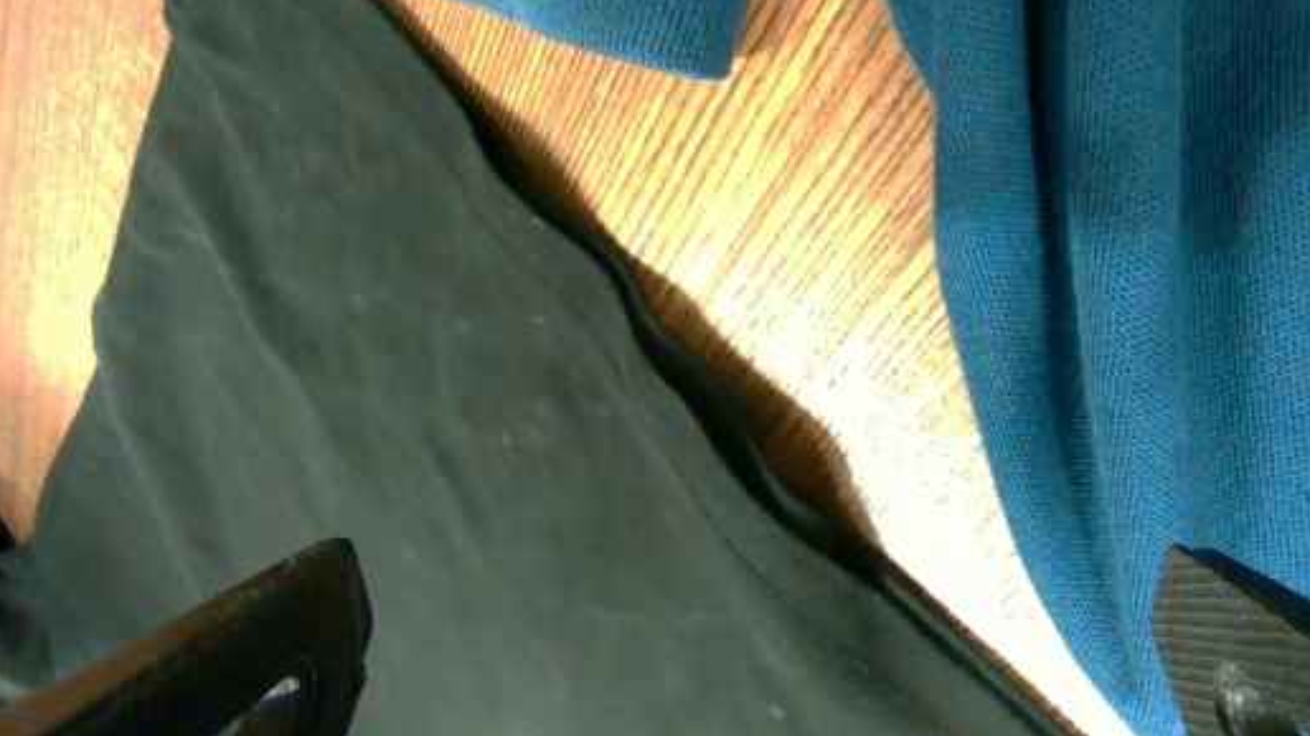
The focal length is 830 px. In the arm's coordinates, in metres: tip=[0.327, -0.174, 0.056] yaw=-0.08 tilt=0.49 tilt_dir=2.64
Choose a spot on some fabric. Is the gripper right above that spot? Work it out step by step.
Fabric: pixel (389, 374)
Spot straight below the gripper: (940, 393)
Gap right in the picture ≈ -0.155 m
Gap up in the picture ≈ -0.022 m, after correcting for the viewing angle (in raw pixels, the point is above the landing spot)
Picture right, in the arm's axes = (cos(yaw), sin(yaw)) = (cos(-0.08), sin(-0.08)) = (0.997, -0.080)
Picture up, in the arm's axes = (-sin(yaw), cos(yaw)) = (0.080, 0.997)
Move = gap right × picture right + gap up × picture up = -0.155 × (0.997, -0.080) + (-0.022) × (0.080, 0.997) = (-0.156, -0.010) m
New position = tip + move = (0.327, -0.174) + (-0.156, -0.010) = (0.171, -0.184) m
Length of the move = √((-0.156)² + (-0.010)²) = 0.156 m
Lined up (within 0.02 m)? 0.156 ≥ 0.02, so no
